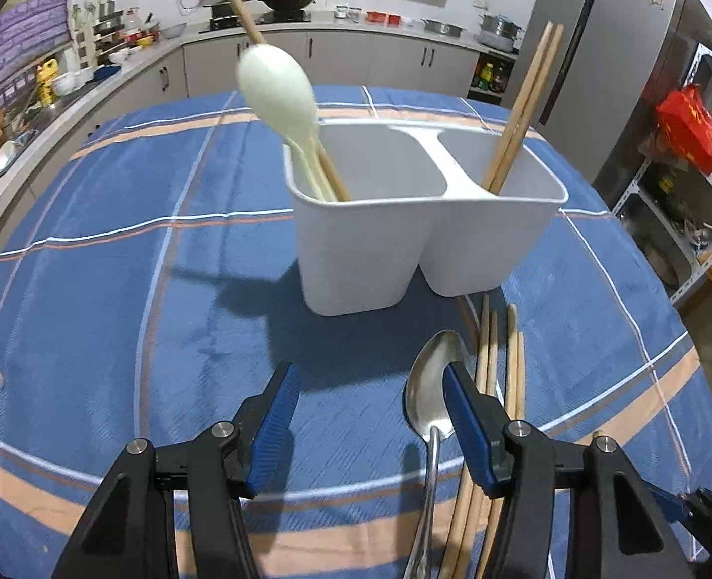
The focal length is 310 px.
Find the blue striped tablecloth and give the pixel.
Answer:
(122,254)

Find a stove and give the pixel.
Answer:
(285, 16)

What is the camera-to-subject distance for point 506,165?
0.171 m

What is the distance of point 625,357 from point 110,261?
43.8 centimetres

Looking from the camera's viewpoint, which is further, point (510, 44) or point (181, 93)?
point (510, 44)

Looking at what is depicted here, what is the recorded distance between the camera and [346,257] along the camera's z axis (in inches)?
5.51

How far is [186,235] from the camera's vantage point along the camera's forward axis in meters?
0.215

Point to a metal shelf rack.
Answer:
[701,178]

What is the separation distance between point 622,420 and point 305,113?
0.956 ft

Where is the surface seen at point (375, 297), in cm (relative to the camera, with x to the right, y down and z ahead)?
(1.1, 0.5, 17.9)

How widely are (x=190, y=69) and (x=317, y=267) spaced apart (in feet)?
6.842

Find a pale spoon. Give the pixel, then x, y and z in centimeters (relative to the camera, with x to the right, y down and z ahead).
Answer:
(278, 88), at (-3.6, -9.1, 11.6)

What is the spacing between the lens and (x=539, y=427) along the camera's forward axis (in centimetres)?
15.4

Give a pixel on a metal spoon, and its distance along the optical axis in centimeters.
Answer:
(432,400), 15.4 centimeters

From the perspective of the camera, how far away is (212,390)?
15.3cm

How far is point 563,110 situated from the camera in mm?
1098

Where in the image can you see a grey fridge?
[616, 52]

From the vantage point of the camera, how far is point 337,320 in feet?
0.617

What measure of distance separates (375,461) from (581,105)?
5.401ft

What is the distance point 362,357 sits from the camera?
0.175m

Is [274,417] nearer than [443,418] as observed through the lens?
Yes

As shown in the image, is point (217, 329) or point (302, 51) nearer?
point (217, 329)

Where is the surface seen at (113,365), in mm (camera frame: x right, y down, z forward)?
(-155, 48, 148)
